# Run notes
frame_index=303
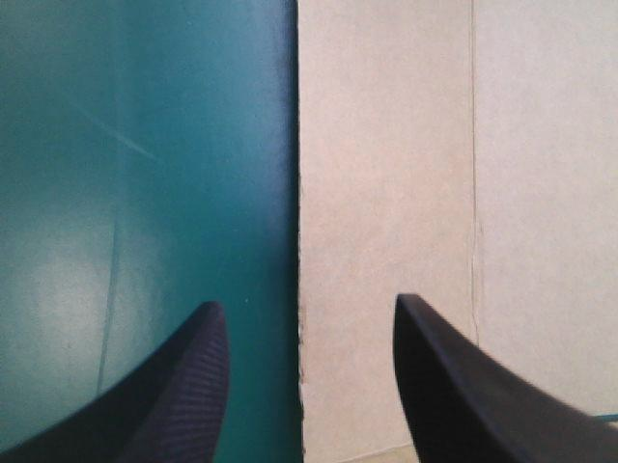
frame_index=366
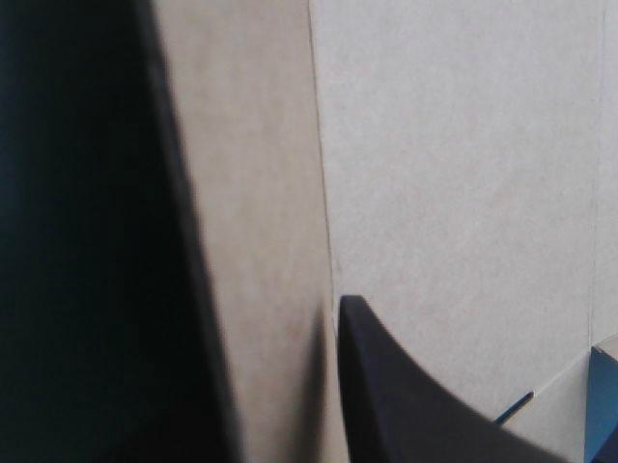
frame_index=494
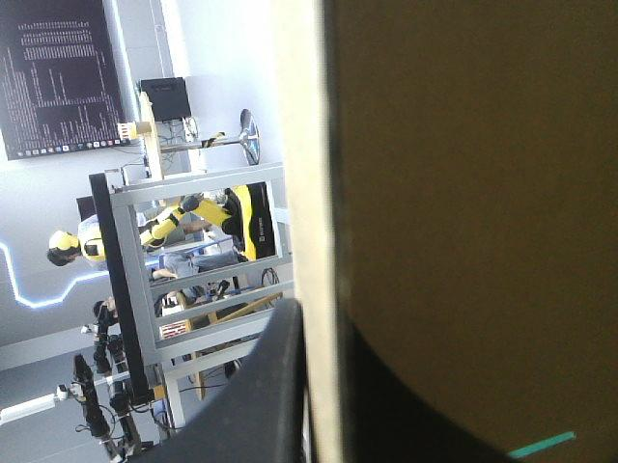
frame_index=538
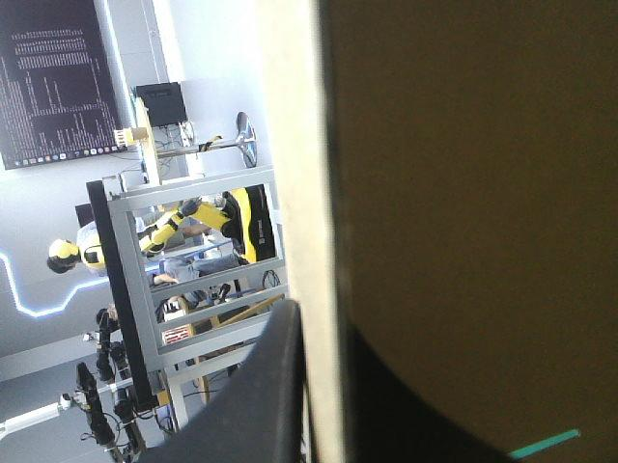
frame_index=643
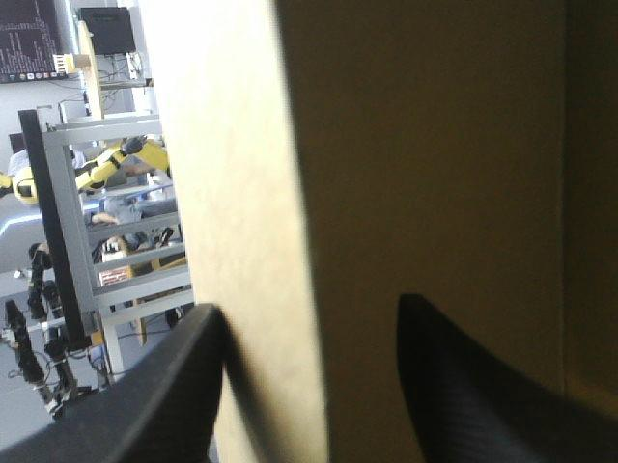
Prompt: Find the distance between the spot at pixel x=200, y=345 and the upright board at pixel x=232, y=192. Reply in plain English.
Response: Around 1.3 inches, point to point.

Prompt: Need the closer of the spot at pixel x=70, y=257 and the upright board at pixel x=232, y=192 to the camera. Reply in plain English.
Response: It's the upright board at pixel x=232, y=192.

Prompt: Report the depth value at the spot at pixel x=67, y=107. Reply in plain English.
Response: The spot at pixel x=67, y=107 sits about 151.7 inches away.

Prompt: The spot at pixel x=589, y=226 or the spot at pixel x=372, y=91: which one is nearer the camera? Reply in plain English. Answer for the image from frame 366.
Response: The spot at pixel x=372, y=91 is nearer the lens.

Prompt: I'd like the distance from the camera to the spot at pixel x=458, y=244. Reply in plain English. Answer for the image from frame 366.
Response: Around 7.8 inches.

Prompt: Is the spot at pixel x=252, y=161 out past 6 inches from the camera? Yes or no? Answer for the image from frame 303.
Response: yes

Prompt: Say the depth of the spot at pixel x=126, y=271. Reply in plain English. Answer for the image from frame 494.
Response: 56.4 inches, roughly.

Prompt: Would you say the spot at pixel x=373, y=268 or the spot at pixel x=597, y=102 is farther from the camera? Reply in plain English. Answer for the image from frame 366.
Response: That would be the spot at pixel x=597, y=102.

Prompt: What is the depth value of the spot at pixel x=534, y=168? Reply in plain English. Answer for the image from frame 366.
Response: The camera is 8.8 inches from the spot at pixel x=534, y=168.

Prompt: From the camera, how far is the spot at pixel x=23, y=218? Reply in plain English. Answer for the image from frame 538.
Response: 153.4 inches or so.

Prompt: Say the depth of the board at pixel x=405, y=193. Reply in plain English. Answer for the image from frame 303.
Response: Maybe 10.1 inches.

